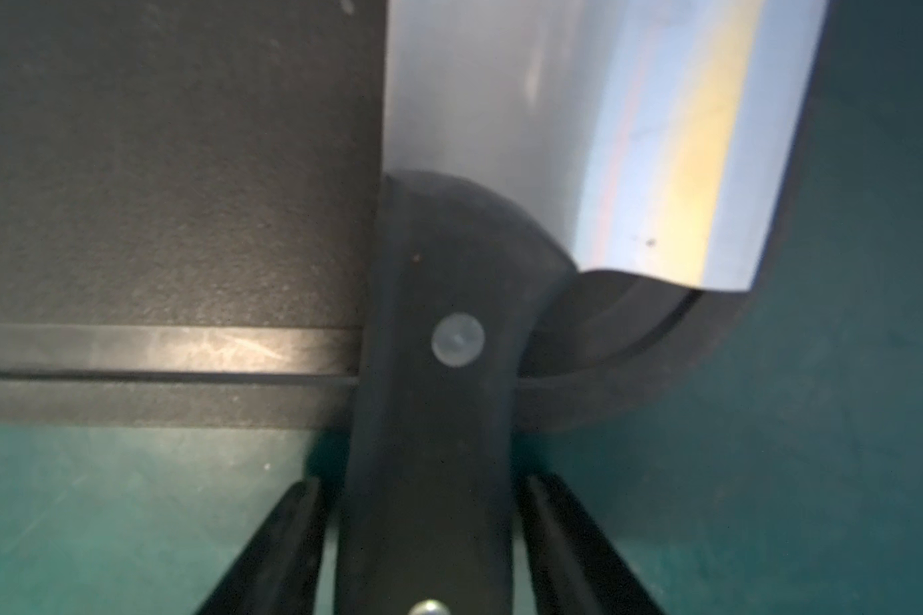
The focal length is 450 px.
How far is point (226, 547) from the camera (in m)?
0.099
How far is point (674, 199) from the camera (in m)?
0.077
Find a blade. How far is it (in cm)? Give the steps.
Position in the image: (608, 13)
Opposite edges: (387, 67), (805, 84)
Size in pixels = √((805 - 387)² + (84 - 67)²) = 418 px
Real size ≈ 7.0 cm
Distance = focal length · real size / size in pixels = 450 · 7.0 / 418 = 7.5 cm
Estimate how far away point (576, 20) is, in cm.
7.0
